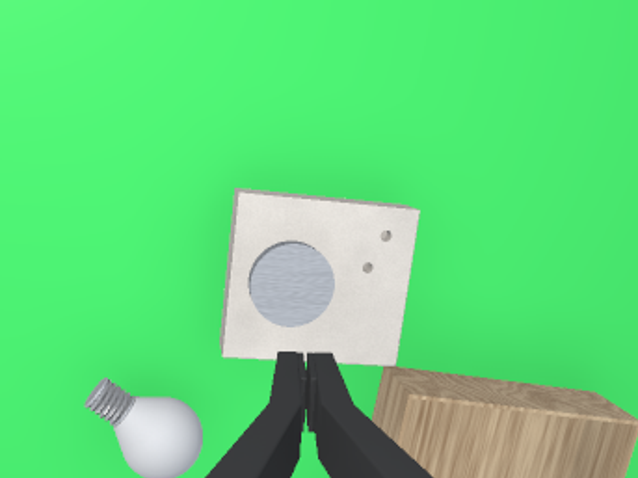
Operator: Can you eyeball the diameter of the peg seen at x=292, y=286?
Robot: 0.032 m
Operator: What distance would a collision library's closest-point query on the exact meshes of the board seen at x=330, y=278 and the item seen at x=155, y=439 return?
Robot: 0.025 m
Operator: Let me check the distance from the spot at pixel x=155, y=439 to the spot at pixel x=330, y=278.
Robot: 0.088 m
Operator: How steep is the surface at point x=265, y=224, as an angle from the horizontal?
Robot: 0 deg
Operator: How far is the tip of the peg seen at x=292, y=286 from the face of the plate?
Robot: 0.006 m
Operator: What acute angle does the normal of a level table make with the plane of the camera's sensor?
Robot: 74 deg
